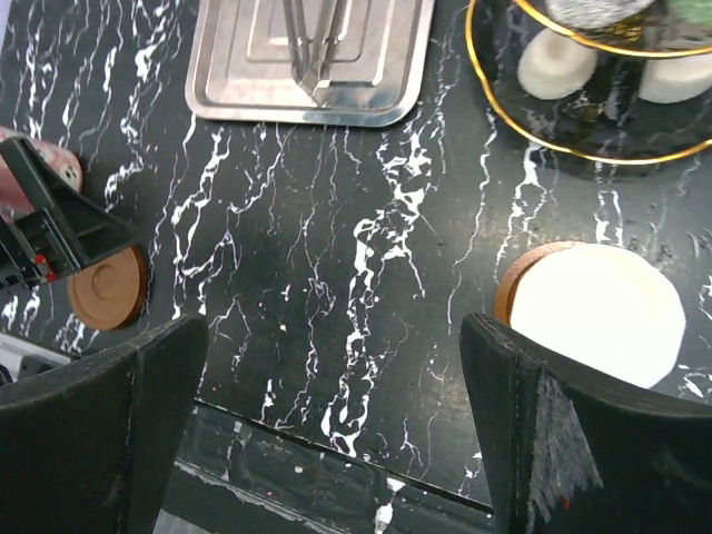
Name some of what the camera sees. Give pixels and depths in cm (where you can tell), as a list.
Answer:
- cream cup (601, 314): 22.6 cm
- brown saucer (506, 292)

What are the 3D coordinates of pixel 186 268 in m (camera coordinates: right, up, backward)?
(-0.183, 0.003, -0.469)

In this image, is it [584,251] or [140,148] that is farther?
[140,148]

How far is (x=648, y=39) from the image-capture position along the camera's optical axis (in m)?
0.233

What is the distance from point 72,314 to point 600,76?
600 millimetres

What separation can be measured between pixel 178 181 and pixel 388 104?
0.245 m

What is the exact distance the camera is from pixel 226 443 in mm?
442

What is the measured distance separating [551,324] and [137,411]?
20.7cm

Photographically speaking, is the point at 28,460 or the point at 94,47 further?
the point at 94,47

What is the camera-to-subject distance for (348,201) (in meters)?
0.413

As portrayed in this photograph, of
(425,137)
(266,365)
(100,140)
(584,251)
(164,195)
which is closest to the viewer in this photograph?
(584,251)

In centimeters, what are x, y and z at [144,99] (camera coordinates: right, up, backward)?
(-24.7, 19.9, -50.4)

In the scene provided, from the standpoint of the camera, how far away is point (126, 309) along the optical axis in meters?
0.479

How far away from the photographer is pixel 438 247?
38.3cm

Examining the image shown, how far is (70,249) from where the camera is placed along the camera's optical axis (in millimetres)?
310

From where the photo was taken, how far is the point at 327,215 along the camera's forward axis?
419mm

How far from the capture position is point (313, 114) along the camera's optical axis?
0.424 m

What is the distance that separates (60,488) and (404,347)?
1.082 feet
